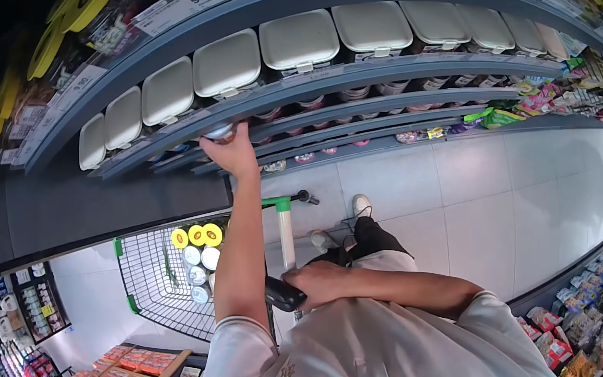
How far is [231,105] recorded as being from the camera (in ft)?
1.296

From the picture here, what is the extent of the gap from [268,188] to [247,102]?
42.02 inches

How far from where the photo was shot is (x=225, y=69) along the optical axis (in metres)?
0.338

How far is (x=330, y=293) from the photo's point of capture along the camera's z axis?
0.404 m

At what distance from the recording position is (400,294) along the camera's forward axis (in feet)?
1.160

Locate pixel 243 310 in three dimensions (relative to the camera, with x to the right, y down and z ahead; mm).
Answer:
(-88, 179, 327)

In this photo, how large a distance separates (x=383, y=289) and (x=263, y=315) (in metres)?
0.203

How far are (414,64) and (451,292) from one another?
38.2 centimetres

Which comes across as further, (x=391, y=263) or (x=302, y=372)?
(x=391, y=263)

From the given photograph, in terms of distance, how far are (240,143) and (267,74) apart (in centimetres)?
14.3

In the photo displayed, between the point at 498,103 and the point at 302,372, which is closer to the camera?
the point at 302,372

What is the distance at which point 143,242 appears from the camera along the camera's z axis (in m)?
0.989

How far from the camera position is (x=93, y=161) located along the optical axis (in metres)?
0.371

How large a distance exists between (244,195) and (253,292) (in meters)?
0.174

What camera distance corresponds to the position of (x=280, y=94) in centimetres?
39.5

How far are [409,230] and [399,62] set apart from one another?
1216 mm

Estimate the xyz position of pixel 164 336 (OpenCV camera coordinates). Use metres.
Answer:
(-1.311, 1.353, 1.739)

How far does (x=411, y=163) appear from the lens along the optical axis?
4.416 feet

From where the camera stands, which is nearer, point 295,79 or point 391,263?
point 295,79

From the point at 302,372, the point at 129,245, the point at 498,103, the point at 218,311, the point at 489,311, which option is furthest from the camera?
the point at 498,103

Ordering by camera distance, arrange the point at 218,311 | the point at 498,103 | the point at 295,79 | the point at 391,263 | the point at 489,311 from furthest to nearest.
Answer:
the point at 498,103
the point at 391,263
the point at 295,79
the point at 218,311
the point at 489,311

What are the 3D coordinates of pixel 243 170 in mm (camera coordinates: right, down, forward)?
(-107, -34, 451)

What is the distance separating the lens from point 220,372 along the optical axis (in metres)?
0.214
